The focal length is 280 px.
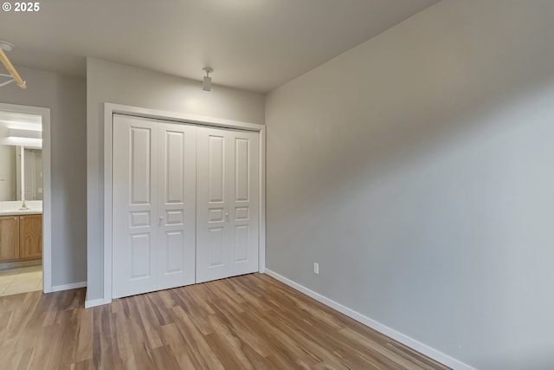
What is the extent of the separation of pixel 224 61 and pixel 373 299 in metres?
2.87

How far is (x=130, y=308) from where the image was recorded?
2951 mm

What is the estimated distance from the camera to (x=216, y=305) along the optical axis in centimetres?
304

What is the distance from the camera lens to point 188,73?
338 cm

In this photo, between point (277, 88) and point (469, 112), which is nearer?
point (469, 112)

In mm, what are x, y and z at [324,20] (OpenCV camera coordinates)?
(391, -1363, 2312)

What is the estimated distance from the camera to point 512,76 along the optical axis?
1.72 meters

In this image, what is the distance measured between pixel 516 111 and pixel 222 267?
350cm

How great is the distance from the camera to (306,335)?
8.00ft

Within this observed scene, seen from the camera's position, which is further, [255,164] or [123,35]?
[255,164]

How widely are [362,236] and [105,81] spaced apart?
3.18 metres

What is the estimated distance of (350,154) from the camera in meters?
2.81

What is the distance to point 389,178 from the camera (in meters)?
2.44

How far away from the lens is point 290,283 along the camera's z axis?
364 cm

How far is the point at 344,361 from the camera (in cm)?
208

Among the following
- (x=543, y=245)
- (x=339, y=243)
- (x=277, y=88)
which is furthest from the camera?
(x=277, y=88)

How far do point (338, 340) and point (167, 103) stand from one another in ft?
10.4

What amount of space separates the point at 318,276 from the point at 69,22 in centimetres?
338

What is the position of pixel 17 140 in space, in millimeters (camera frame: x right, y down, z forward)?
(-4388, -747, 4723)

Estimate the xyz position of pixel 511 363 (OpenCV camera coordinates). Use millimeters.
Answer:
(1454, 1107, 1732)

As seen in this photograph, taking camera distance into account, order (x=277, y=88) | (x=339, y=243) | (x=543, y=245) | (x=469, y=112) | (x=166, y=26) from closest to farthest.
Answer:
(x=543, y=245) < (x=469, y=112) < (x=166, y=26) < (x=339, y=243) < (x=277, y=88)

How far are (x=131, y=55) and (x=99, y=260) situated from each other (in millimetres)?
2232

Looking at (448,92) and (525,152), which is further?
(448,92)
